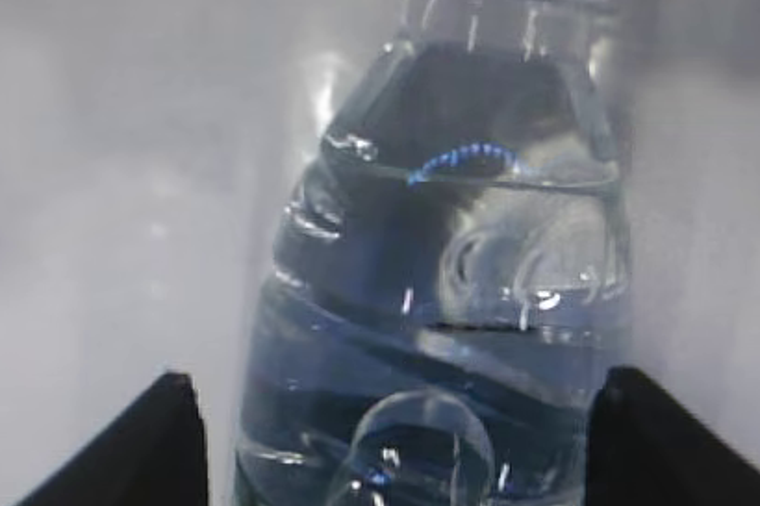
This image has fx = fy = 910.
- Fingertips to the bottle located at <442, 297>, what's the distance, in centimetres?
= 1.5
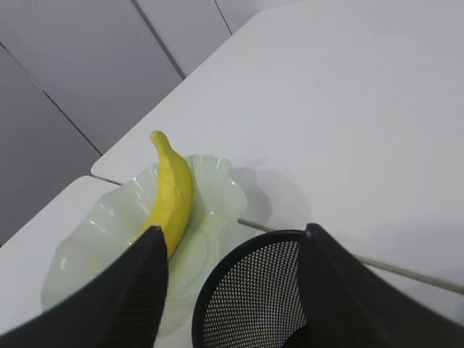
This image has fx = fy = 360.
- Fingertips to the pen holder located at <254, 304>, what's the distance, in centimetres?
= 10.8
